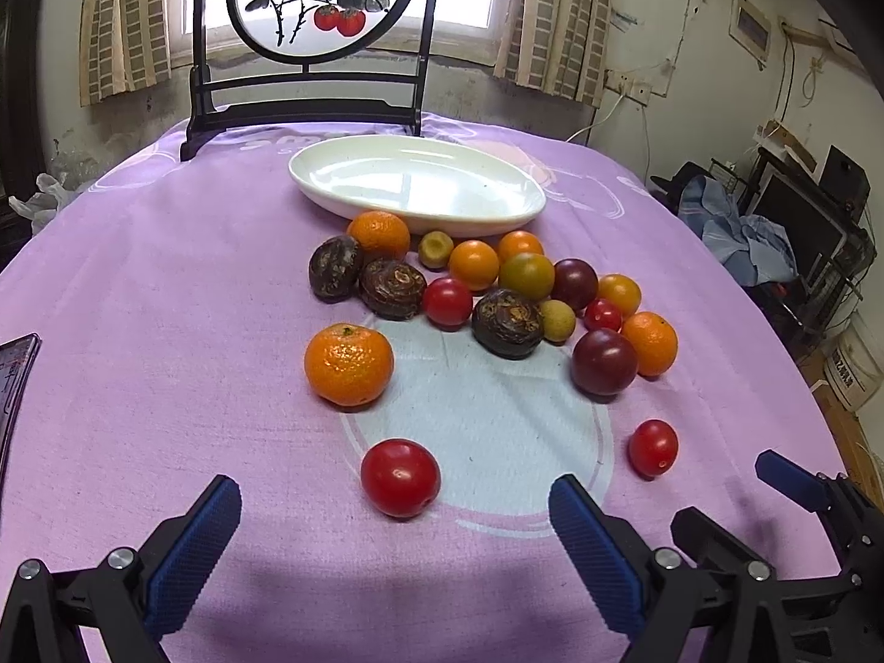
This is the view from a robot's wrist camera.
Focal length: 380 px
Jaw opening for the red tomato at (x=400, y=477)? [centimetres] Approximately 3.1 centimetres.
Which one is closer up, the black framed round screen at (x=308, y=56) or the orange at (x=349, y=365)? The orange.
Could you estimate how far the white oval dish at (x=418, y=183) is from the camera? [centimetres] Approximately 36.5 centimetres.
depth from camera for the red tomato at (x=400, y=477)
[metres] Approximately 0.137 metres.
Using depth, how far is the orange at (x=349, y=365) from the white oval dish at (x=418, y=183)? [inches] Approximately 11.2 inches.
